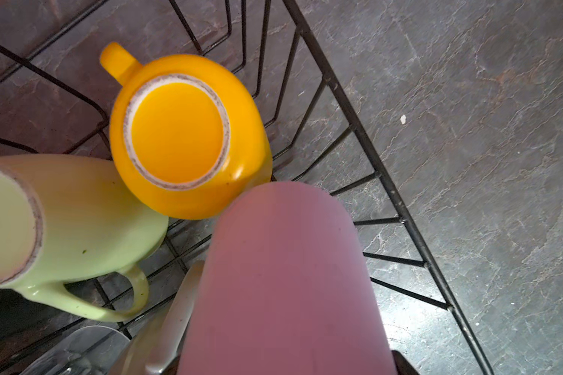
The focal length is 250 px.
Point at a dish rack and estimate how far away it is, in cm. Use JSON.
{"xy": [396, 201], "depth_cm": 12.8}
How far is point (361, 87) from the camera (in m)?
0.238
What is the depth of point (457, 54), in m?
0.233
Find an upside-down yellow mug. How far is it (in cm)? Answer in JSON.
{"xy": [181, 131], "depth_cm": 12.3}
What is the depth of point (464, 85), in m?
0.235
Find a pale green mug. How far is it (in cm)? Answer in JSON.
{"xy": [84, 218], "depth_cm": 14.0}
